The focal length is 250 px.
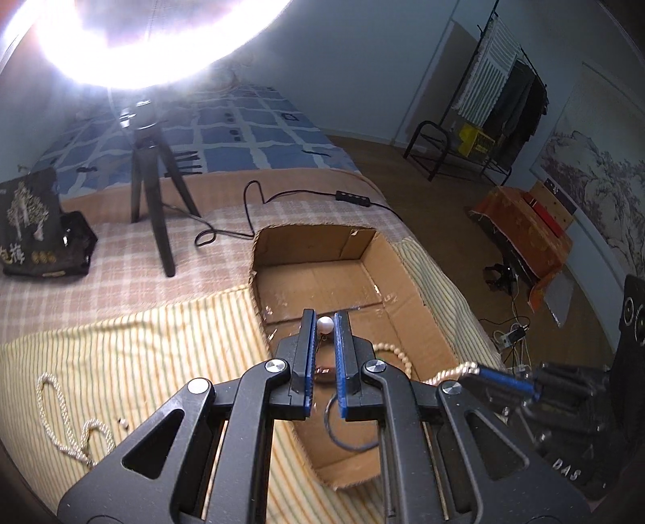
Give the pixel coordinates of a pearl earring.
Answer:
(325, 325)

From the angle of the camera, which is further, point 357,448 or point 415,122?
point 415,122

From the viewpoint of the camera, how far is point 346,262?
1.140 ft

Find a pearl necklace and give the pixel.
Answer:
[68,424]

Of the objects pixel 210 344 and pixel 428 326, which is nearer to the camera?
pixel 210 344

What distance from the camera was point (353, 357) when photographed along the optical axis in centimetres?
8.3

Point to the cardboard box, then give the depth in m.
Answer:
(427, 319), 0.254 m

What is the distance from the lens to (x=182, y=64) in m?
0.148

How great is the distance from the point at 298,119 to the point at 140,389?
3.046ft

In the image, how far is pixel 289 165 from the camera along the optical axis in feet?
1.778

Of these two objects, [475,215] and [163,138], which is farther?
[475,215]

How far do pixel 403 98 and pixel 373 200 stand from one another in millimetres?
1697

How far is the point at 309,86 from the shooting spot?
1352 mm

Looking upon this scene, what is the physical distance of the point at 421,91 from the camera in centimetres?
161.9

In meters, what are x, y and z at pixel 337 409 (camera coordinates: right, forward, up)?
(0.014, 0.208, -0.152)

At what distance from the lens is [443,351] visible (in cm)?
23.1

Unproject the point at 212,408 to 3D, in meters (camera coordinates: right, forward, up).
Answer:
(-0.035, 0.061, -0.049)

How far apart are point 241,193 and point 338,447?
39.2 centimetres

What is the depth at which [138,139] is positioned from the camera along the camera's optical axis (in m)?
0.182

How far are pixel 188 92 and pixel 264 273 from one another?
87.3 centimetres
